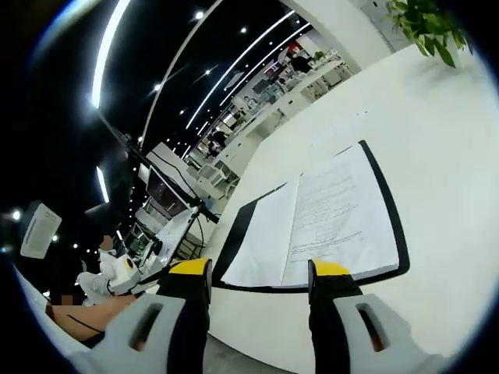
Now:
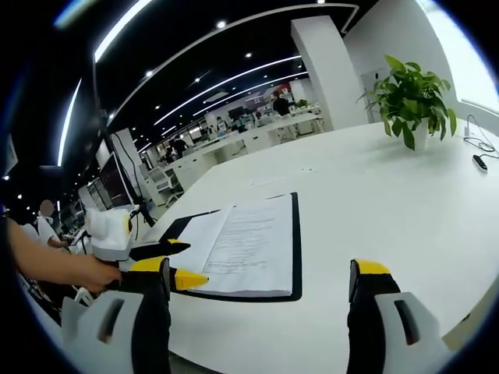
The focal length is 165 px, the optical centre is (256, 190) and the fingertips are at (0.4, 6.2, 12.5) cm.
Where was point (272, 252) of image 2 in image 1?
[365, 217]
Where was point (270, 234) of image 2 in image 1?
[355, 195]
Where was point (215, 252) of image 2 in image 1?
[296, 233]
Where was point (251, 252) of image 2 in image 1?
[340, 224]
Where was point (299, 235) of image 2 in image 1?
[387, 189]
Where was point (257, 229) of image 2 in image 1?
[338, 193]
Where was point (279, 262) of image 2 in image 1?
[377, 229]
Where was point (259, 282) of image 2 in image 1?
[361, 260]
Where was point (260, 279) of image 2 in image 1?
[361, 256]
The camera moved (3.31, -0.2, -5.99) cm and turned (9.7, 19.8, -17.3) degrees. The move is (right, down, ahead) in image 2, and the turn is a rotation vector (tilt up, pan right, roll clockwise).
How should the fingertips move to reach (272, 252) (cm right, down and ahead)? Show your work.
Match in image 1: (365, 217)
Lens distortion: too large to triangulate
Depth by eye ≈ 29.2 cm
Right of the camera ≈ 3.1 cm
Down from the camera ≈ 11.6 cm
From the fingertips = (right, down, depth) - fingertips = (3.1, 11.6, 29.2) - (0.4, 6.2, 12.5) = (2.7, 5.4, 16.7) cm
Would closing now pinch that exact spot? no
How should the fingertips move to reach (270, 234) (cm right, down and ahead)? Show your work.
Match in image 1: (355, 195)
Lens distortion: too large to triangulate
Depth by eye ≈ 34.5 cm
Right of the camera ≈ 3.0 cm
Down from the camera ≈ 9.4 cm
From the fingertips = (right, down, depth) - fingertips = (3.0, 9.4, 34.5) - (0.4, 6.2, 12.5) = (2.6, 3.2, 22.0) cm
Would closing now pinch that exact spot? no
